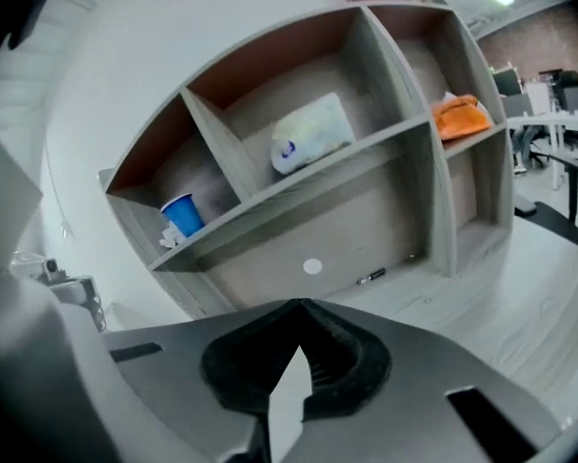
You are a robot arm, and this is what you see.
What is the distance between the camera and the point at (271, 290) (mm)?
456 millimetres.
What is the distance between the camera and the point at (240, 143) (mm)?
301 millimetres.
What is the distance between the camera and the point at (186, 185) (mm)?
359 millimetres.
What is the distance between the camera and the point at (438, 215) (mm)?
230 millimetres.
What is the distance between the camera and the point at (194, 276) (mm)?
422 millimetres.
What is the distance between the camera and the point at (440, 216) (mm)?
225 millimetres.
